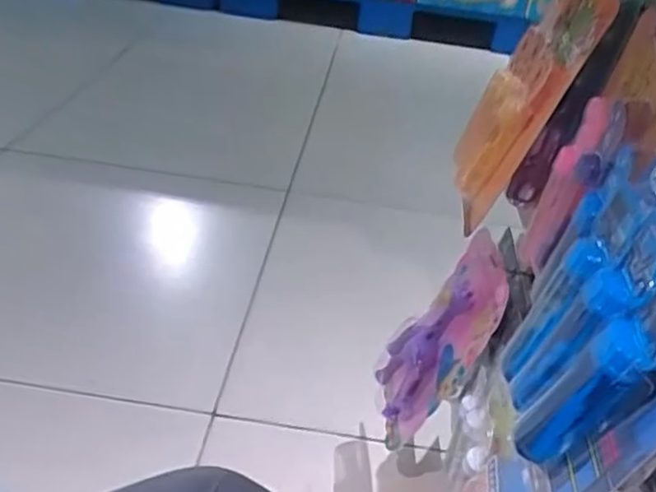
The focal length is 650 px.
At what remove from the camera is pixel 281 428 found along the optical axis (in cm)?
85.0

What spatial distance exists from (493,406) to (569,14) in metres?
0.340

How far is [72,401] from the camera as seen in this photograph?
84.9 cm

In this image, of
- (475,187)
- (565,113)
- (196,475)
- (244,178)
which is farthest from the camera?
(244,178)

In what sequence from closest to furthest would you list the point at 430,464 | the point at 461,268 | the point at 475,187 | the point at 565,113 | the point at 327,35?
the point at 565,113 < the point at 475,187 < the point at 461,268 < the point at 430,464 < the point at 327,35

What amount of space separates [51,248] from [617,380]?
1.501 metres

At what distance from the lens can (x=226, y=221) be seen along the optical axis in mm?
1382

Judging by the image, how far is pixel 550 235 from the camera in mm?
463

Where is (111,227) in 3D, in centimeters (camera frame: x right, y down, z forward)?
(-48.5, -4.2, 146.6)

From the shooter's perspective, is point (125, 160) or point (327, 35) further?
point (327, 35)

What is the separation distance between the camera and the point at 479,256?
696 mm

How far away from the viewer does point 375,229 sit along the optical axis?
4.621 feet

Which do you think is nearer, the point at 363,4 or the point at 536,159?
the point at 536,159

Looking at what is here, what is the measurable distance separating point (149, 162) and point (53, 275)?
1.451ft

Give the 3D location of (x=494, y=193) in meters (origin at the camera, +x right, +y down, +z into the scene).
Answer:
(0.144, -0.045, 0.567)

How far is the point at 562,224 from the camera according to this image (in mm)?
440

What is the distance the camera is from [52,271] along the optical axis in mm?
1600

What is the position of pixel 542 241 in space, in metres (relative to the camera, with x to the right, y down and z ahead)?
(0.156, -0.003, 0.474)

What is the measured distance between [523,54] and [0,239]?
4.712 feet

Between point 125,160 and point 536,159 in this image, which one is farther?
point 125,160

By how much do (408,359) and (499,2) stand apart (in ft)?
5.467

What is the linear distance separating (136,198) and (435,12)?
127.2cm

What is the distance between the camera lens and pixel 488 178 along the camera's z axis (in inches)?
22.32
